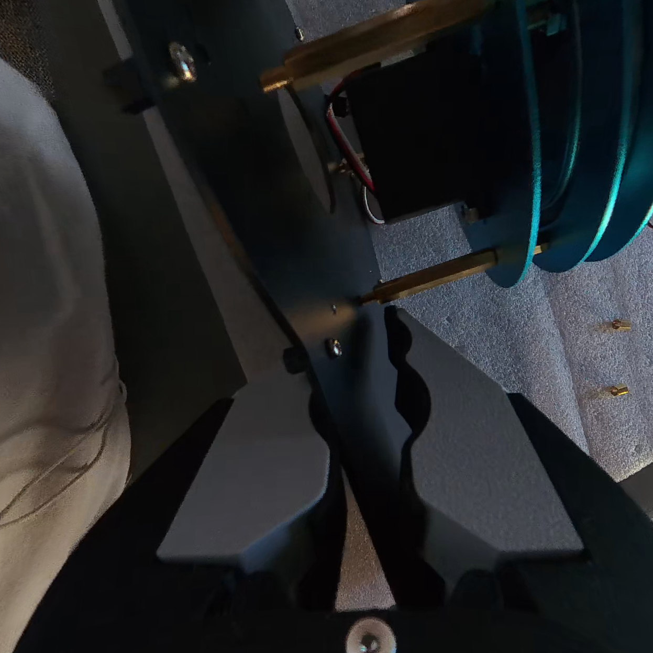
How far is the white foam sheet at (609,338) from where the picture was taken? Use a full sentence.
The depth of the white foam sheet at (609,338) is 239 millimeters.
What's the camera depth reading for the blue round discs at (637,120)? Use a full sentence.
In this image, the depth of the blue round discs at (637,120) is roughly 82 millimeters.
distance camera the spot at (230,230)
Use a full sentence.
From where the picture was taken, the spot at (230,230) is about 70 millimeters away.
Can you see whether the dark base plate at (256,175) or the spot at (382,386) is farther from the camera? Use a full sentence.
Ranking the dark base plate at (256,175) and the spot at (382,386) by depth, the farther comes out as the spot at (382,386).
